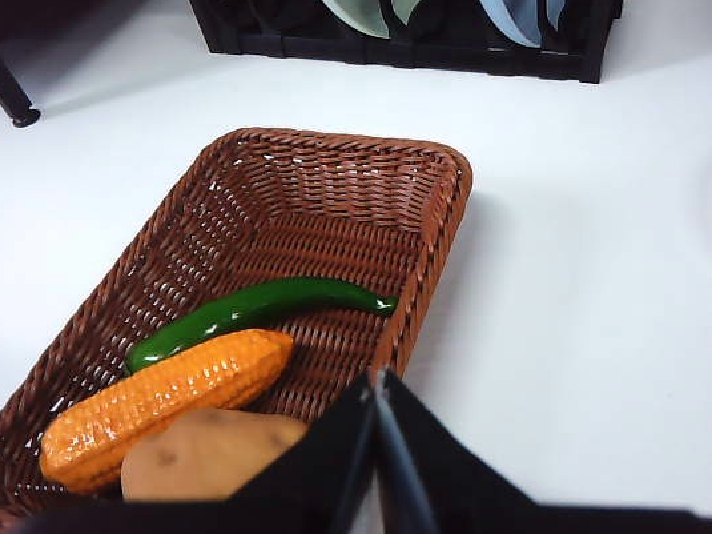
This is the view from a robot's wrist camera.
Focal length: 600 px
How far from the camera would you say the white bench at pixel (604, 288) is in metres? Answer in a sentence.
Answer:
The white bench at pixel (604, 288) is at a depth of 0.371 meters.
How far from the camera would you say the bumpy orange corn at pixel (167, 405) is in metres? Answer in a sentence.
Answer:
The bumpy orange corn at pixel (167, 405) is at a depth of 0.310 meters.
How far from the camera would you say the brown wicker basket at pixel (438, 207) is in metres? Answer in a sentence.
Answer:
The brown wicker basket at pixel (438, 207) is at a depth of 0.374 meters.
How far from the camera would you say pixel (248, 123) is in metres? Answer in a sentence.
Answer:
Pixel (248, 123) is at a depth of 0.567 meters.
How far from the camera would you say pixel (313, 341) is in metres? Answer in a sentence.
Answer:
Pixel (313, 341) is at a depth of 0.369 meters.
